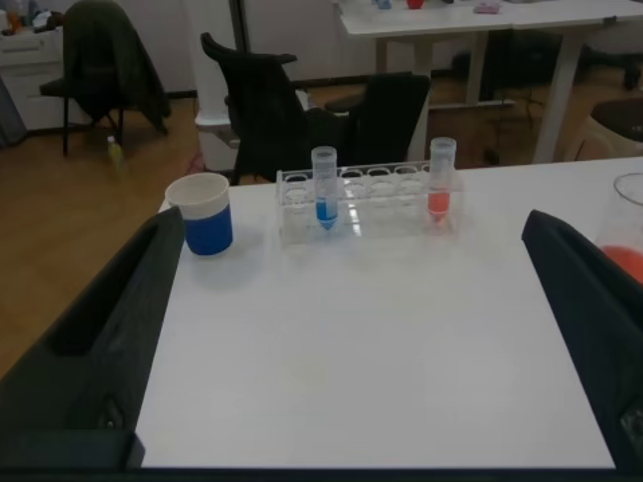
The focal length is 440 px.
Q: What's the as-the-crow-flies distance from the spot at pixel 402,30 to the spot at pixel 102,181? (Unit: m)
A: 1.679 m
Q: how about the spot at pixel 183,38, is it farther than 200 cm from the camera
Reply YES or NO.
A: YES
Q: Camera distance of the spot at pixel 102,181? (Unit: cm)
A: 227.7 cm
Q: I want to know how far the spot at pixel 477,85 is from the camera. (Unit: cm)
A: 272.2 cm
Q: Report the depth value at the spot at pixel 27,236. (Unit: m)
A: 1.911 m
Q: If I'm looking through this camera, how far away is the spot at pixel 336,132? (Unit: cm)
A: 138.0 cm
